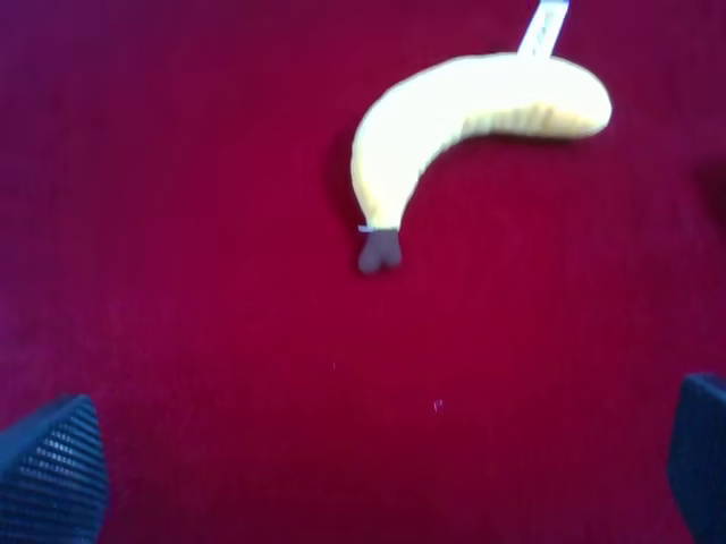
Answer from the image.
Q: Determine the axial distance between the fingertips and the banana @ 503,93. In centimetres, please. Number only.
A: 33.3
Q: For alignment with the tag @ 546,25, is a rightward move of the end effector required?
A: Yep.
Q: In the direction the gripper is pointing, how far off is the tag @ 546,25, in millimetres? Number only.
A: 370
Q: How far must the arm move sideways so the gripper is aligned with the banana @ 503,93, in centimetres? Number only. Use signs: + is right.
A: 8.4
